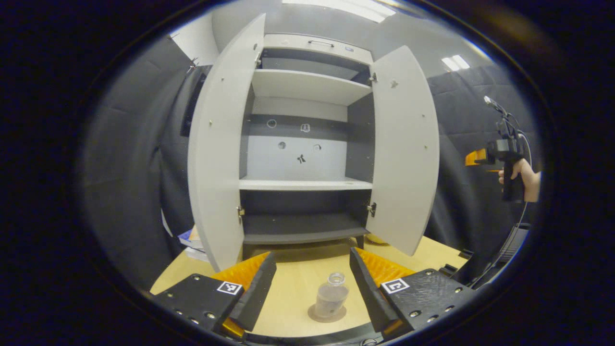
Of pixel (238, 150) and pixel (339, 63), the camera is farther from pixel (339, 63).
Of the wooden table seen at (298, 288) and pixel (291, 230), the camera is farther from pixel (291, 230).
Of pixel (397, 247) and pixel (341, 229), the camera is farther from pixel (341, 229).
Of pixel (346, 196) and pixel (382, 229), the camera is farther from pixel (346, 196).
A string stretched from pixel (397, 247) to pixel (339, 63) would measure 90 cm.
